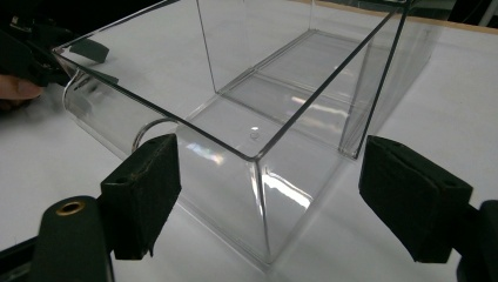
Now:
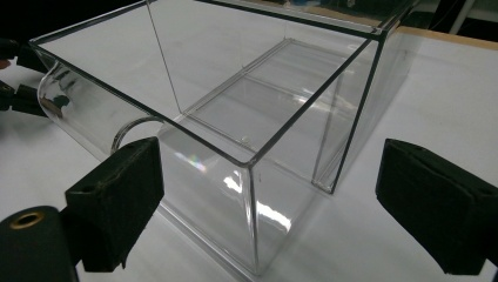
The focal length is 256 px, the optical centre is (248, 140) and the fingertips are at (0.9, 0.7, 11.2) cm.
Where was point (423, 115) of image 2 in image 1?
[443, 96]
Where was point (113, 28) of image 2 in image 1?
[154, 19]
